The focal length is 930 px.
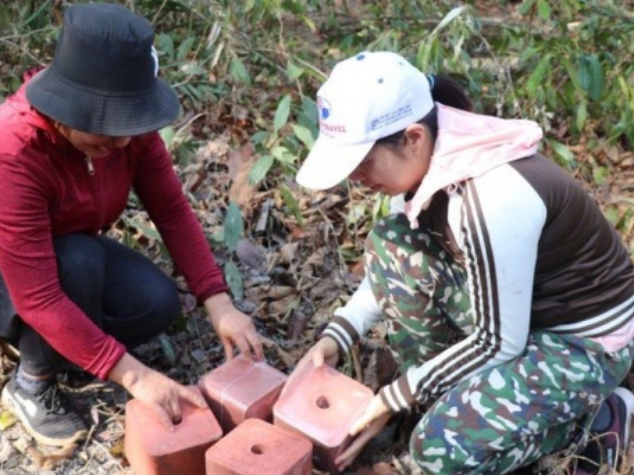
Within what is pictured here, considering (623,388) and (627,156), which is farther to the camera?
(627,156)

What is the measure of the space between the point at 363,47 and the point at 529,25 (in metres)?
0.76

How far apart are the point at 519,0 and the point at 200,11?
9.57 ft

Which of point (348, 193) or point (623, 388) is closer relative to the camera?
point (623, 388)

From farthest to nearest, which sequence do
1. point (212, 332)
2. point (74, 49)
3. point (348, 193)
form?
point (348, 193) > point (212, 332) > point (74, 49)

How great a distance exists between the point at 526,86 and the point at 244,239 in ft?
4.14

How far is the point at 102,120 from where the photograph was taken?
6.49 ft

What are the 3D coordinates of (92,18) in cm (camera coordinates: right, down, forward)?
(-46, -45, 193)

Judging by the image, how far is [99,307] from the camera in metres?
2.41

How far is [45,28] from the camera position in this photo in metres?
3.72

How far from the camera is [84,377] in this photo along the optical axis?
8.82 ft

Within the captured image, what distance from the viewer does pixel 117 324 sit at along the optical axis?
2507 mm

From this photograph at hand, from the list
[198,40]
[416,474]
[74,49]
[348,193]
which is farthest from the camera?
[198,40]

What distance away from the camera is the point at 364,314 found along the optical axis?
252 cm

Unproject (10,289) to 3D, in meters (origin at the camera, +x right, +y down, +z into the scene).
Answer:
(-0.72, 0.12, 2.15)

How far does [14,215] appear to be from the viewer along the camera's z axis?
2088 mm

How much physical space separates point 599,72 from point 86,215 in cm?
198

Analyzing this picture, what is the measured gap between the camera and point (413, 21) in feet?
14.1

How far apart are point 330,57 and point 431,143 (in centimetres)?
255

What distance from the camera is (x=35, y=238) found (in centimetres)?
213

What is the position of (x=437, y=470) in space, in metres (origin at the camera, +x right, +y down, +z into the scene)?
(0.29, 0.56, 2.24)

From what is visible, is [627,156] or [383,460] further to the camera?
[627,156]

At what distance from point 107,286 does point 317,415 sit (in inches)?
26.6
